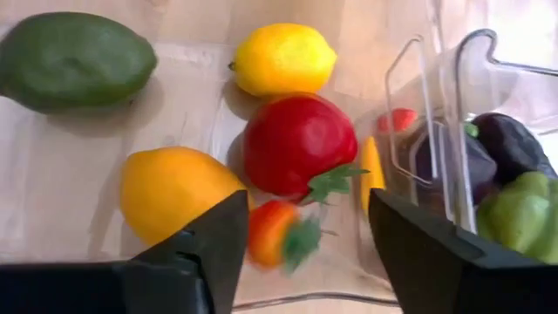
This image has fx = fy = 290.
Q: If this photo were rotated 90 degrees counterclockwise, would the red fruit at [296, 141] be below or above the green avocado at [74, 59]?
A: above
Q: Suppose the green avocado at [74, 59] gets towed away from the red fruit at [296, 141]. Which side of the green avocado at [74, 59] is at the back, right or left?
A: right
